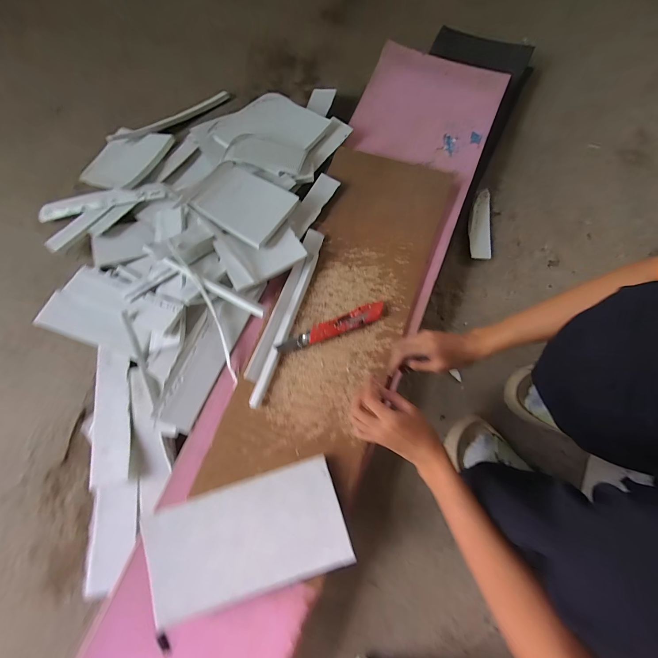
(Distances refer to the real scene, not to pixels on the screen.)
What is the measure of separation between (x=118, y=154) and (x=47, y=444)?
56.8 cm

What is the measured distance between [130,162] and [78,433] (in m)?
0.527

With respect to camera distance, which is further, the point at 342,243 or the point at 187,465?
the point at 342,243

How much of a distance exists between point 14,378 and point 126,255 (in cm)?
29.6

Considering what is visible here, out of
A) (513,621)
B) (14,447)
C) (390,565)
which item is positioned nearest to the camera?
(513,621)

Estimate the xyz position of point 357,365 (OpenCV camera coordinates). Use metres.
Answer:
(0.045, 0.060, 0.482)

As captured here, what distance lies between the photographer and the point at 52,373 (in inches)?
21.25

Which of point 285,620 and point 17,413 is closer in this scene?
point 285,620

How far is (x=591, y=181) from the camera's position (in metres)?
0.629

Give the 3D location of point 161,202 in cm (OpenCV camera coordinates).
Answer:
(-32.4, -24.5, 57.5)

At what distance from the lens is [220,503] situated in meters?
0.423

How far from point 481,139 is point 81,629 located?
3.537 ft

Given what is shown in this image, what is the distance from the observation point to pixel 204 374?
49.2cm

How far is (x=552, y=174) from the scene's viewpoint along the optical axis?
0.641 meters

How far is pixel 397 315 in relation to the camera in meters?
0.497

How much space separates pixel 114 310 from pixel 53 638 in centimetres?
51.7

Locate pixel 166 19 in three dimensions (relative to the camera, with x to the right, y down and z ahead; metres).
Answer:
(-0.399, -0.761, 0.732)

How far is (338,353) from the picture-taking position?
0.488 metres

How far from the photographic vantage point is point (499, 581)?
10.59 inches

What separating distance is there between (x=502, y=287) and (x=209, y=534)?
64.2 centimetres

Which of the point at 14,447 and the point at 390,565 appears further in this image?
the point at 14,447

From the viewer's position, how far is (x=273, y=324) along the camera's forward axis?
49.1 cm

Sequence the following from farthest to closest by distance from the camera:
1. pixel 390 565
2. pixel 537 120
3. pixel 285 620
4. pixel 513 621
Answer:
pixel 537 120
pixel 390 565
pixel 285 620
pixel 513 621
